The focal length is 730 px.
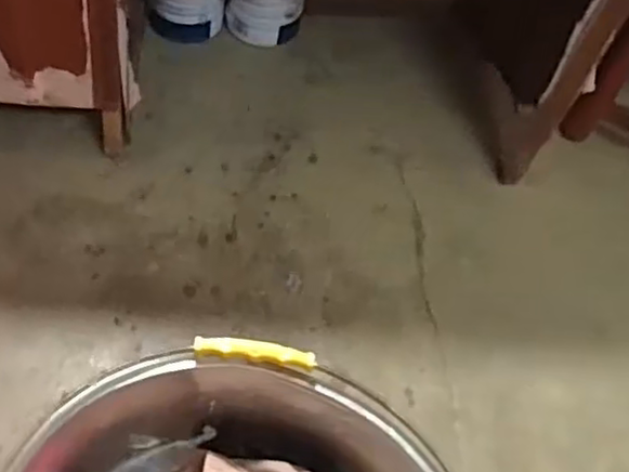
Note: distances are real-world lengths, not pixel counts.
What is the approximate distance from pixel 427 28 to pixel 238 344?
79.9 cm

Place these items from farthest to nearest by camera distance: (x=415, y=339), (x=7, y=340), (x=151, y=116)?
(x=151, y=116), (x=415, y=339), (x=7, y=340)

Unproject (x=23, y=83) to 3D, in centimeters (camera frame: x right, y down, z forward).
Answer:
(-36.5, -19.2, 86.5)

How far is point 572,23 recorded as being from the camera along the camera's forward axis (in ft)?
2.941

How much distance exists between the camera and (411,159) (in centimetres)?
109.2

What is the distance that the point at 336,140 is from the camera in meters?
1.100

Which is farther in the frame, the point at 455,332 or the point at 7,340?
the point at 455,332

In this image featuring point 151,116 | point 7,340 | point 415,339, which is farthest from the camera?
point 151,116

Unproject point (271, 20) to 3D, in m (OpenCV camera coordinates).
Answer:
(-0.072, -0.347, 1.166)

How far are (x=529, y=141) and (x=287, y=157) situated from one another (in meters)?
0.323

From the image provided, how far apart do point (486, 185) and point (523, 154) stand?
63 millimetres

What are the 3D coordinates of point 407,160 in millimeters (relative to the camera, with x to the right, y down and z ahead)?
(126, -110, 1088)

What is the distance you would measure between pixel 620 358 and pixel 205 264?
0.489 metres

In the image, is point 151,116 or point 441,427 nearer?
point 441,427

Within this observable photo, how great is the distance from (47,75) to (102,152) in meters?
0.178

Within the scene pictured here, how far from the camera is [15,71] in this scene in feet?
2.792

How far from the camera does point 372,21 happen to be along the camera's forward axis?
4.028ft

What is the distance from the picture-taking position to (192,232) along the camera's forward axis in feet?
3.202

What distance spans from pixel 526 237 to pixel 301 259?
11.87 inches

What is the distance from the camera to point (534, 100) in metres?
1.009

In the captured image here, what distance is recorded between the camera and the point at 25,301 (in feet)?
2.851

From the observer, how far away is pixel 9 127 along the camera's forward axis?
3.324 ft
